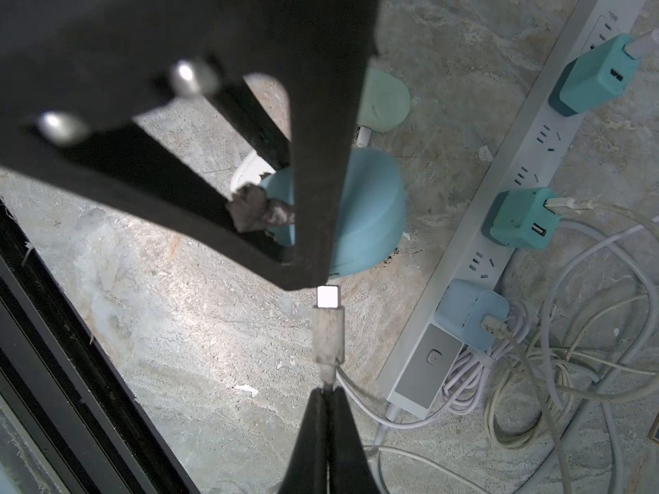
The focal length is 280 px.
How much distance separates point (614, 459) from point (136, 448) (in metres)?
0.527

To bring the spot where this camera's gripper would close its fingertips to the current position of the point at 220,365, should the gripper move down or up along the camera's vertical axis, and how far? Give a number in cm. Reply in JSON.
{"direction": "down", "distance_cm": 5.3}

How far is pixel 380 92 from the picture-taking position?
9.43 inches

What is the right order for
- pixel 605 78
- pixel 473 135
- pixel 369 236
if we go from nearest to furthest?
pixel 369 236, pixel 605 78, pixel 473 135

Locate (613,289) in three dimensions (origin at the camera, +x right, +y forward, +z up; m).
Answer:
(0.325, 0.327, -0.045)

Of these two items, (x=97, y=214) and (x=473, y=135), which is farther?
(x=473, y=135)

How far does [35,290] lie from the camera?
22.8 centimetres

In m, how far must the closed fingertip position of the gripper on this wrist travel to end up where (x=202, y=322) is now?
0.194

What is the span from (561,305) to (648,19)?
309mm

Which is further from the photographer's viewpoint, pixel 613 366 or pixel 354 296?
pixel 613 366

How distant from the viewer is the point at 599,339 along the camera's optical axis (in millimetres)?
328

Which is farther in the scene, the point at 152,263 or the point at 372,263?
the point at 152,263

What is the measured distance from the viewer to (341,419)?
0.078 meters

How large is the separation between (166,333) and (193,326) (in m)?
0.024

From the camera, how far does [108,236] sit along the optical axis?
0.234 meters

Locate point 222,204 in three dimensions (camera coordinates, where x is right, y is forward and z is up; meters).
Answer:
(-0.025, 0.064, 0.009)

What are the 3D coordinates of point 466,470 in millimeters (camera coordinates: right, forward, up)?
(149, 309, -228)

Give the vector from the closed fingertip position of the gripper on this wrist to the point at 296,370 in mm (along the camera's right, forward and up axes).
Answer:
(-30, 173, -62)

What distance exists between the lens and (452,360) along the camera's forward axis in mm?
262

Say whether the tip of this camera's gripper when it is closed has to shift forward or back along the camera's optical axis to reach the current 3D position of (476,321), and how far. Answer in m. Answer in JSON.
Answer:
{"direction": "forward", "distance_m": 0.118}

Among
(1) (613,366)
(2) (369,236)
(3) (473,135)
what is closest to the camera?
(2) (369,236)

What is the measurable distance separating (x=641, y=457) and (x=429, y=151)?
1.443ft

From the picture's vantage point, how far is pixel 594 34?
26.4 cm

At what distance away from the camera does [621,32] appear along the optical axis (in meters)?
0.269

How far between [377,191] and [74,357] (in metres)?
0.296

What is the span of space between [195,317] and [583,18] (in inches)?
17.75

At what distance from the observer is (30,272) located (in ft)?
0.747
